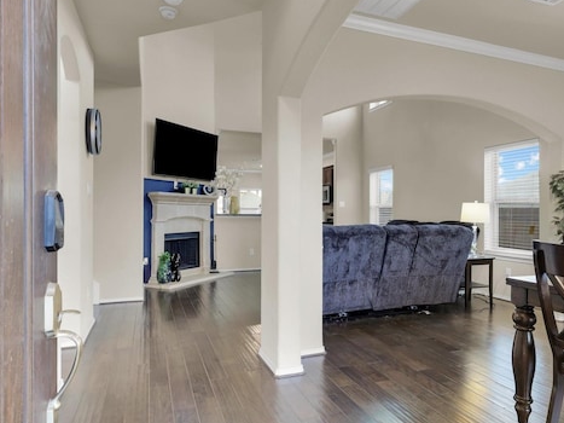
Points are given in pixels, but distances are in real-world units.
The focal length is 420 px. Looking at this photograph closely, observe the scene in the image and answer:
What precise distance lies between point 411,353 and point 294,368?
102 cm

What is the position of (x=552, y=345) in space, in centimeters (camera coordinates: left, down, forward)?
(-133, 66, 193)

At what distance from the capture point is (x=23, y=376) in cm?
60

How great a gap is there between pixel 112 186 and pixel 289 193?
10.1ft

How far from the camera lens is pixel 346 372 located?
9.66 ft

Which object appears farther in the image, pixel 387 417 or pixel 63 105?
pixel 63 105

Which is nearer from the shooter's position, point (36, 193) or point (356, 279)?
point (36, 193)

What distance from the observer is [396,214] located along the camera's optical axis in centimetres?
763

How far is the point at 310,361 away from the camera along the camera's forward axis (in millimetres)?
3195

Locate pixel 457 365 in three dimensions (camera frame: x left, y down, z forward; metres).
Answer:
(-1.31, 1.15, 3.00)

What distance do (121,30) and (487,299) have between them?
5.04 metres

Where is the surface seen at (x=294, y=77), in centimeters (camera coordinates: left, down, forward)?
(-9, -88, 276)

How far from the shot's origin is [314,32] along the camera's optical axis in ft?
7.57

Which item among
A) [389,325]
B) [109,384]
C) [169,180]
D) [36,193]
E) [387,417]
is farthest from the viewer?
[169,180]

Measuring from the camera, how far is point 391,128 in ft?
25.8

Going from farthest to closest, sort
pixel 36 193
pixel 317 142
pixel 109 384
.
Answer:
1. pixel 317 142
2. pixel 109 384
3. pixel 36 193

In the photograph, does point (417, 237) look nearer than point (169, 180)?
Yes

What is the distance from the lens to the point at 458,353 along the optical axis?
3.25 m

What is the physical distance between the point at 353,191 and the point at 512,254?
4.22 m

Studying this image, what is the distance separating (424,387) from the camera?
264 centimetres

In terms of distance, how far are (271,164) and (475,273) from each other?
165 inches

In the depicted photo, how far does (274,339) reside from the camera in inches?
119

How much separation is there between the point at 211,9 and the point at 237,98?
4.70 metres
